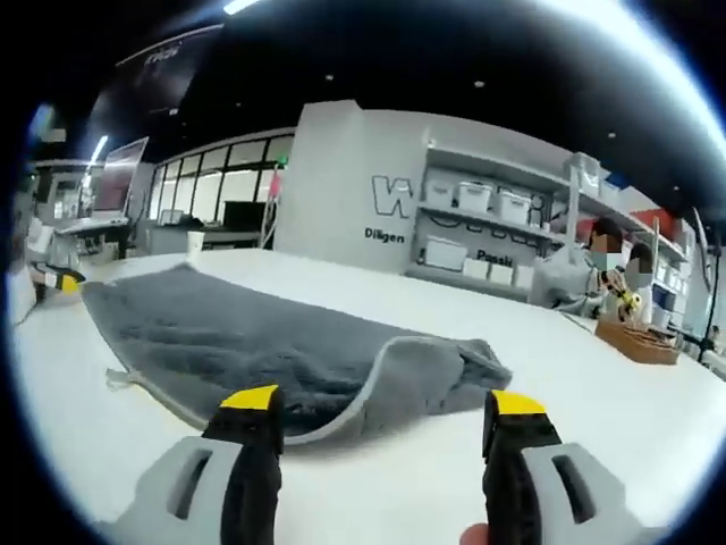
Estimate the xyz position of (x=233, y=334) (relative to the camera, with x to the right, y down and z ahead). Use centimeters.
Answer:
(-18.0, 6.4, 26.0)

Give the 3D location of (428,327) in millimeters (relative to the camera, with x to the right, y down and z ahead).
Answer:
(98, 83, 440)

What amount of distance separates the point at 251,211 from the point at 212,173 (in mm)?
1706

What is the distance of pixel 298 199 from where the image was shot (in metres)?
2.744

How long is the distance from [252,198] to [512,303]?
4102 millimetres

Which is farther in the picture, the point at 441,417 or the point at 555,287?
the point at 555,287

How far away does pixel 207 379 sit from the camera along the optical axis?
0.168 meters

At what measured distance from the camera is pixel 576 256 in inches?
37.62

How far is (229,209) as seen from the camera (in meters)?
3.482

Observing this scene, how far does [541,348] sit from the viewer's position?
403 millimetres

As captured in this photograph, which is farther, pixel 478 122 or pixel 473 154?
pixel 478 122

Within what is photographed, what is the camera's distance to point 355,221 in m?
2.736

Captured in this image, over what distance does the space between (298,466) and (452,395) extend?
0.529ft

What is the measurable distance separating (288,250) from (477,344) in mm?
2881

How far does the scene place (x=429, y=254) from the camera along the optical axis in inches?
87.91

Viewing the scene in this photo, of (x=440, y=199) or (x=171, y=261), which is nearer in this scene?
(x=171, y=261)

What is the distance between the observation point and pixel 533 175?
5.729 feet
